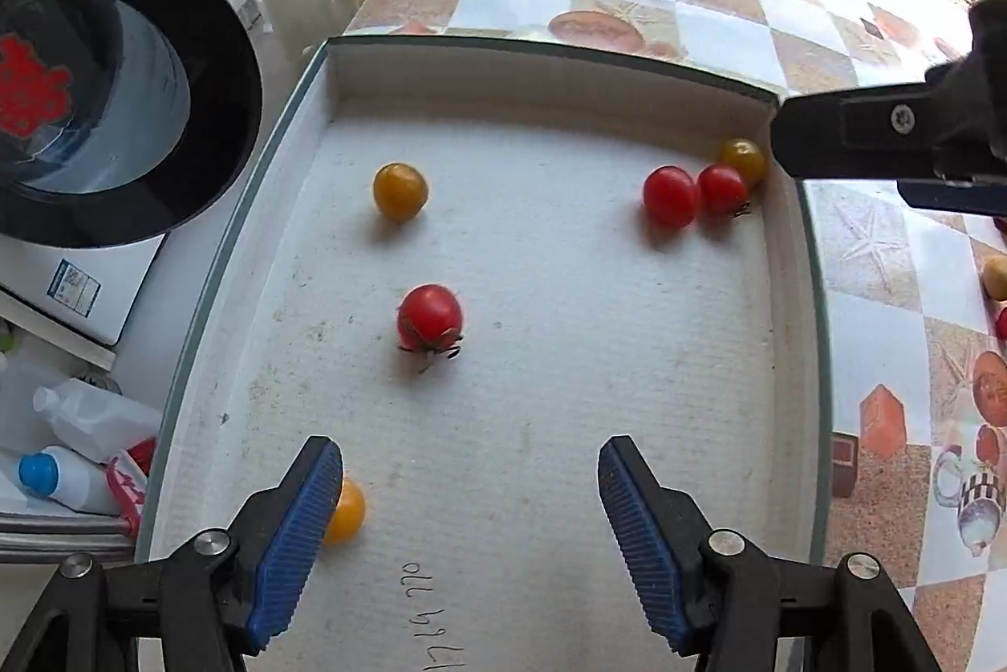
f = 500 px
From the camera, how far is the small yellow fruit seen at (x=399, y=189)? about 17.8 centimetres
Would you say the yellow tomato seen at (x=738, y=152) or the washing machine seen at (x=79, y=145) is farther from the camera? the washing machine
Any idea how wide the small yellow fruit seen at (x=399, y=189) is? about 2.2 centimetres
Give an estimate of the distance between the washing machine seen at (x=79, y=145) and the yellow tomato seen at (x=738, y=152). about 80.6 centimetres
